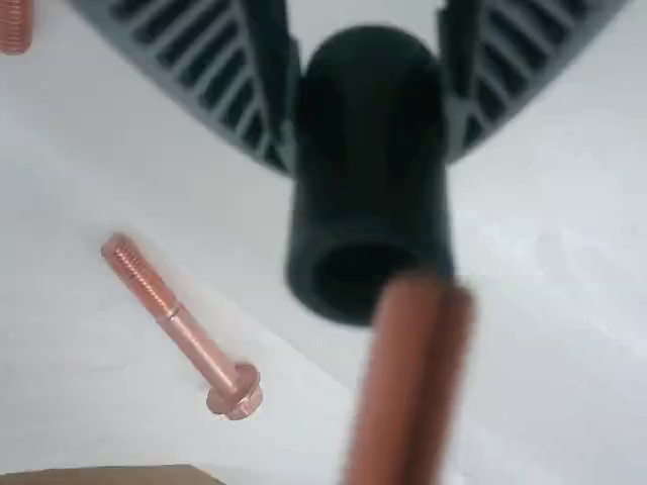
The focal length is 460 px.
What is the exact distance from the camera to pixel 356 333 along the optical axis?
0.807 feet

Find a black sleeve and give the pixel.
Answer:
(369, 202)
